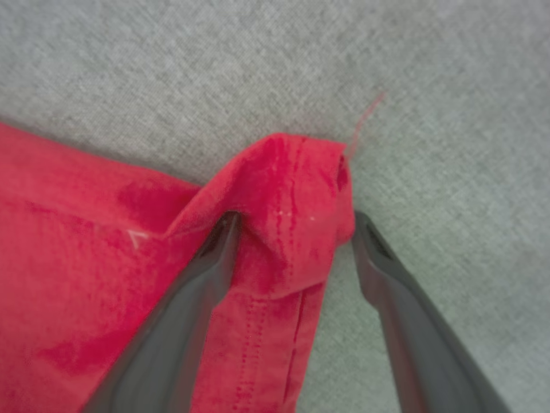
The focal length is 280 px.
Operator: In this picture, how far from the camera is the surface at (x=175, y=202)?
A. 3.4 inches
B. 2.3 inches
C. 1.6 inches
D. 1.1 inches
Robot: A.
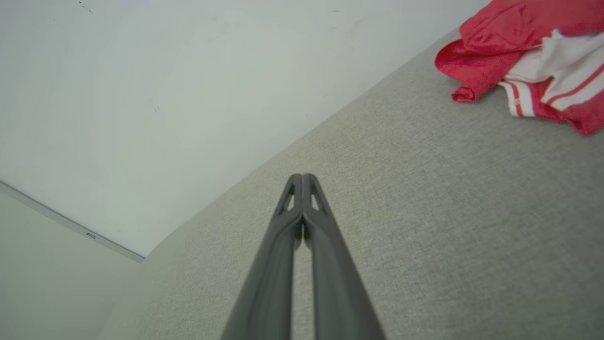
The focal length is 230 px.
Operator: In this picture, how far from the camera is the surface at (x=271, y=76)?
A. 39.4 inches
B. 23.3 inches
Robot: B.
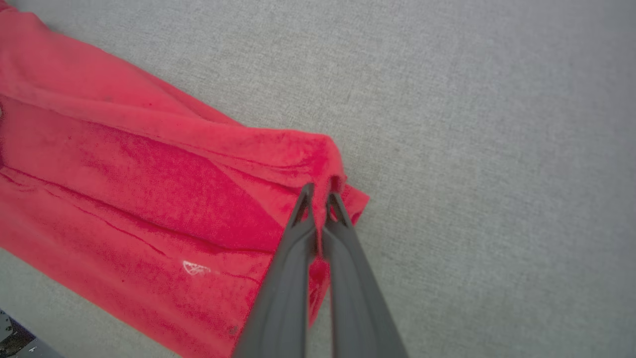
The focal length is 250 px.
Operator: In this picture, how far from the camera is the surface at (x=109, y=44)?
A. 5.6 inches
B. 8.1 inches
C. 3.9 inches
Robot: B.
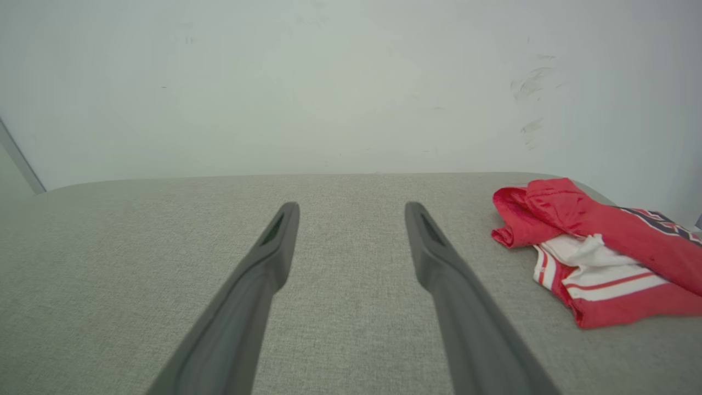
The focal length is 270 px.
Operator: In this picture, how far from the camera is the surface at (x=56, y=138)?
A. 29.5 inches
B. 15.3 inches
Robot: A.
